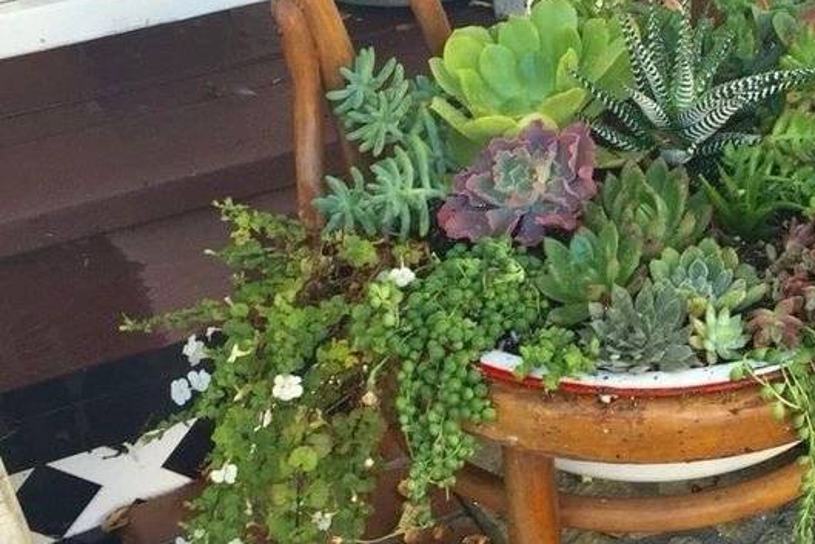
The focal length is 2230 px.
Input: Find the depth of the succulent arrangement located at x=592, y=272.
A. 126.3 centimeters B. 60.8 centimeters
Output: A. 126.3 centimeters
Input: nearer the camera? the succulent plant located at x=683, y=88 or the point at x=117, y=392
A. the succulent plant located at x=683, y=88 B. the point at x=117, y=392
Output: A. the succulent plant located at x=683, y=88
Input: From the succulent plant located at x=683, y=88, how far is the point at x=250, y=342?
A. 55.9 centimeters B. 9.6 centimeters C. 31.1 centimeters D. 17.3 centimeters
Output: C. 31.1 centimeters
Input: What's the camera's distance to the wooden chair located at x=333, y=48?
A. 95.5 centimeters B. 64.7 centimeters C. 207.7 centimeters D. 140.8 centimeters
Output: D. 140.8 centimeters
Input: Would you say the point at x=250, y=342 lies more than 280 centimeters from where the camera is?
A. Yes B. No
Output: B. No
